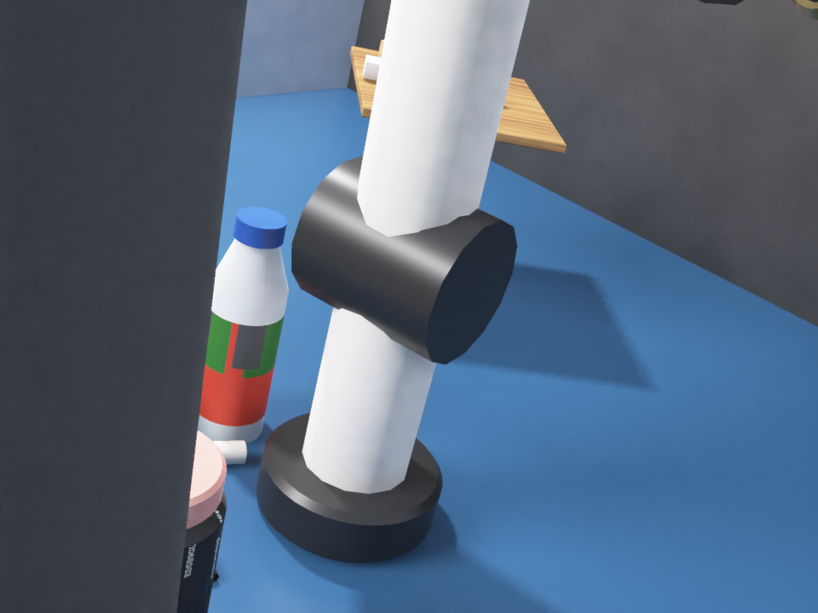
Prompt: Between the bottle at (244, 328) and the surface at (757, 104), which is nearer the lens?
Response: bottle at (244, 328)

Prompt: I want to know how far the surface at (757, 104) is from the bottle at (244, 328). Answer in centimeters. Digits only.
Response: 63.5

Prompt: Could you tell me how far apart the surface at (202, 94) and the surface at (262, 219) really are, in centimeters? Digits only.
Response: 47.4

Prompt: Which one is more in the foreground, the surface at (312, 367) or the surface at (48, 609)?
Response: surface at (48, 609)

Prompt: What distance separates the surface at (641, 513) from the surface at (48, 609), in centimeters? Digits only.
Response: 57.3

